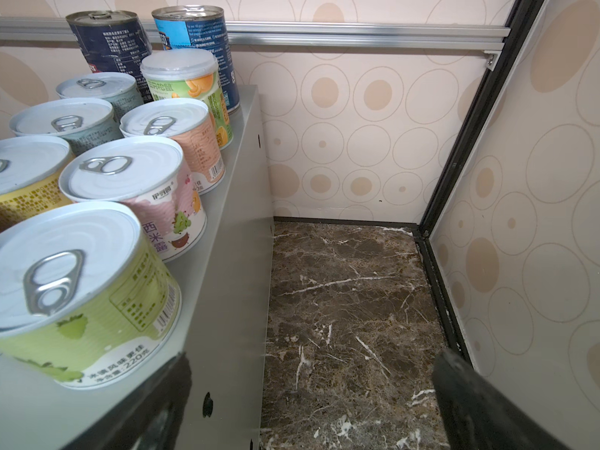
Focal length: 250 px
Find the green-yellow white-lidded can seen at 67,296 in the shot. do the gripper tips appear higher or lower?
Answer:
lower
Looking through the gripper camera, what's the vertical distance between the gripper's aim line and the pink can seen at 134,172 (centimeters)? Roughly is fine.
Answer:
up 4 cm
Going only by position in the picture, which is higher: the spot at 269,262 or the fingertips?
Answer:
the spot at 269,262
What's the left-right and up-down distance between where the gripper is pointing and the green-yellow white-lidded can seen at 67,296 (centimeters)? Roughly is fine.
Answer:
left 10 cm, up 1 cm
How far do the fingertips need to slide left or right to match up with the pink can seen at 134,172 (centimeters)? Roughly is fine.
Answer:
left 12 cm
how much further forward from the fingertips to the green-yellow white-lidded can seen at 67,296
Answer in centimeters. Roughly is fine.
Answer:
around 2 cm
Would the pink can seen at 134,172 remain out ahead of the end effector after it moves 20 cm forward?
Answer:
no
